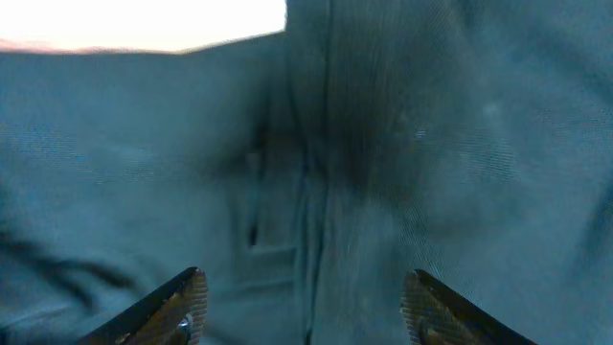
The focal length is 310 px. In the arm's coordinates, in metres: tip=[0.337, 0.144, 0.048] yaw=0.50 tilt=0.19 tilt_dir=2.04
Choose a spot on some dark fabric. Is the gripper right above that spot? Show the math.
Dark fabric: at (402, 144)
Where the gripper would land: (303, 221)
Gap right in the picture ≈ 0.043 m
Gap up in the picture ≈ 0.036 m
Picture right, in the arm's axes = (cos(yaw), sin(yaw)) = (cos(0.50), sin(0.50)) = (0.878, 0.479)
Picture up, in the arm's axes = (-sin(yaw), cos(yaw)) = (-0.479, 0.878)
Move = gap right * picture right + gap up * picture up = 0.043 * (0.878, 0.479) + 0.036 * (-0.479, 0.878) = (0.021, 0.052) m
Target = tip + move = (0.337, 0.144) + (0.021, 0.052) = (0.358, 0.196) m
Distance to move = sqrt(0.021^2 + 0.052^2) = 0.056 m
Lined up (within 0.02 m)? 0.056 >= 0.02, so no
